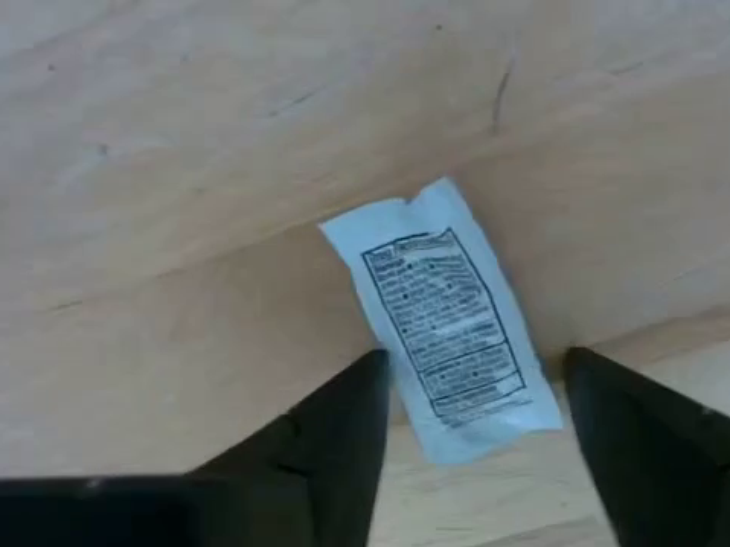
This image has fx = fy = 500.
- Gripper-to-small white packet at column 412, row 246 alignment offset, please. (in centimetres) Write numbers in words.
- left by one centimetre, up by three centimetres
